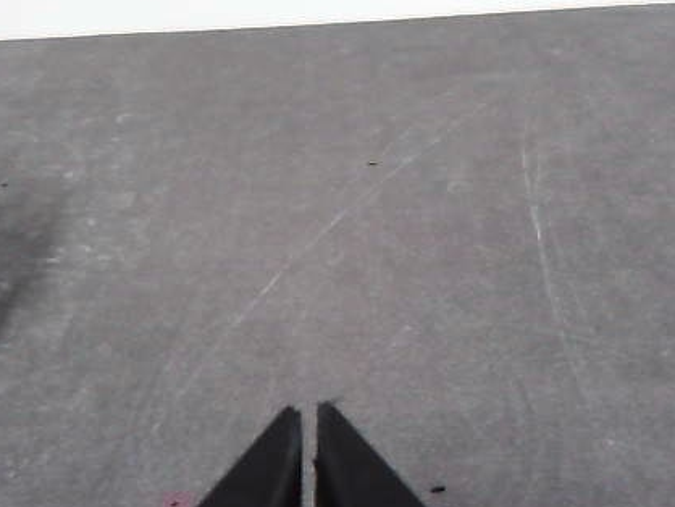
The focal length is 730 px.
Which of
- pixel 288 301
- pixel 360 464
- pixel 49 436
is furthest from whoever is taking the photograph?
pixel 288 301

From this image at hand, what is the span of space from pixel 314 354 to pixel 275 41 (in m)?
0.421

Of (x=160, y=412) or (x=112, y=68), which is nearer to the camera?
(x=160, y=412)

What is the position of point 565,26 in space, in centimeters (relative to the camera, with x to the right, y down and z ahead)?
(20.6, -20.5, 67.1)

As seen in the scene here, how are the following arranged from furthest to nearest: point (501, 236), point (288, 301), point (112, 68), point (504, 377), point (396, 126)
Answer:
point (112, 68) > point (396, 126) > point (501, 236) > point (288, 301) > point (504, 377)

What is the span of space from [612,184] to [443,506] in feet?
0.821

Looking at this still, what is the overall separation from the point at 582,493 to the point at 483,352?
0.073m

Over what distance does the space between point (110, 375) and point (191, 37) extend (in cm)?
44.5

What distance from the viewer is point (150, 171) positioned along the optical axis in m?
0.446

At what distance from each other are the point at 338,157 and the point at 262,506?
0.384m

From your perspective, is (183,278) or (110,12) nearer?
(183,278)

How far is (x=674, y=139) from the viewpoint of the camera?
0.474 metres

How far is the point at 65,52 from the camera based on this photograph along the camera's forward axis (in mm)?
635

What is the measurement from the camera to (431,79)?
56.7 cm

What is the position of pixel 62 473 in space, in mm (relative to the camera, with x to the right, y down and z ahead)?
(-98, 79, 256)

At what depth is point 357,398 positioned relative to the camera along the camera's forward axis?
11.30 inches

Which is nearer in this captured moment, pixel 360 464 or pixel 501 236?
pixel 360 464

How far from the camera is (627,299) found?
0.338 m

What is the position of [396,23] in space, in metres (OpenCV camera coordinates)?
(0.055, -0.217, 0.691)

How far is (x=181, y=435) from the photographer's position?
271 mm

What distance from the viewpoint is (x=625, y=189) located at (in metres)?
0.422

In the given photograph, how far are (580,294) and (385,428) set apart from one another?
4.90 inches

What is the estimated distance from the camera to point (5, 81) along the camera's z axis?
58.0 cm
